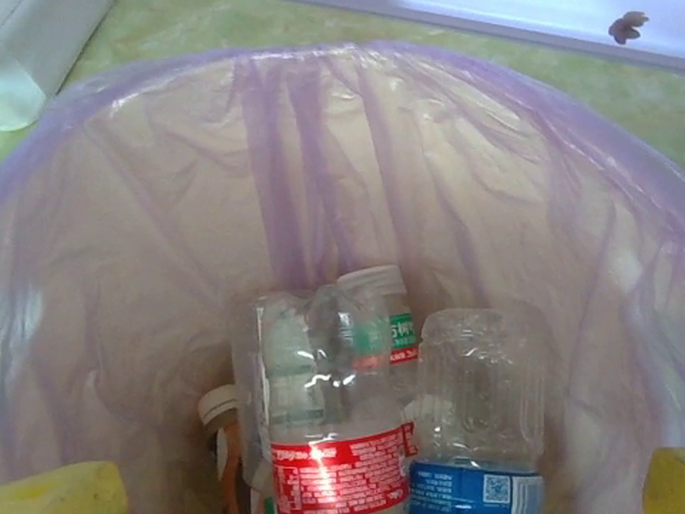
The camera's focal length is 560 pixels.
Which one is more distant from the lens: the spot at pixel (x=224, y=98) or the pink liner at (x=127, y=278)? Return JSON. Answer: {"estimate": "pink liner at (x=127, y=278)"}
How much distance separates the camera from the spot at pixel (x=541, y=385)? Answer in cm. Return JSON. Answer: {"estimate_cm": 26.0}
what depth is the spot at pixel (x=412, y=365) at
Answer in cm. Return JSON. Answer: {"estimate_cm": 31.3}
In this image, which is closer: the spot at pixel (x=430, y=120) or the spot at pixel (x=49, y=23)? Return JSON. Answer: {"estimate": "spot at pixel (x=430, y=120)"}
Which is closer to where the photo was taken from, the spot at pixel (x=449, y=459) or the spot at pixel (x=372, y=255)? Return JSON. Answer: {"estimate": "spot at pixel (x=449, y=459)"}
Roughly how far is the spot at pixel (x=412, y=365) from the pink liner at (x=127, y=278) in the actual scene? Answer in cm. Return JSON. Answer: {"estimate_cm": 15.7}
